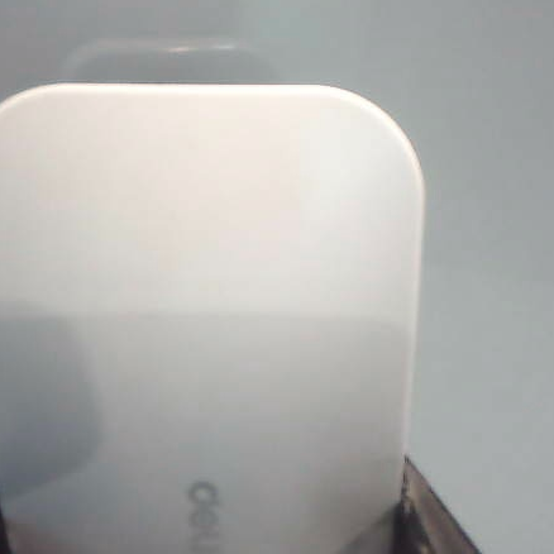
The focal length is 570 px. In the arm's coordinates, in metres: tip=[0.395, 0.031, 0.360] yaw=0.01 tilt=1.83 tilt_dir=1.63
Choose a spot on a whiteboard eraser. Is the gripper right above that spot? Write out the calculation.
Whiteboard eraser: pixel (191, 314)
Where the gripper would land: (212, 472)
Gap right in the image ≈ -0.009 m
Gap up in the image ≈ -0.001 m
Image right, in the arm's axes = (cos(yaw), sin(yaw)) = (cos(0.01), sin(0.01)) = (1.000, 0.010)
Image up, in the arm's axes = (-sin(yaw), cos(yaw)) = (-0.010, 1.000)
Move = gap right · image right + gap up · image up = -0.009 · (1.000, 0.010) + (-0.001) · (-0.010, 1.000) = (-0.009, -0.001) m
Goal = tip + move = (0.395, 0.031) + (-0.009, -0.001) = (0.386, 0.030) m
Distance to move = √((-0.009)² + (-0.001)²) = 0.009 m
Lined up (within 0.02 m)? 0.009 < 0.02, so yes
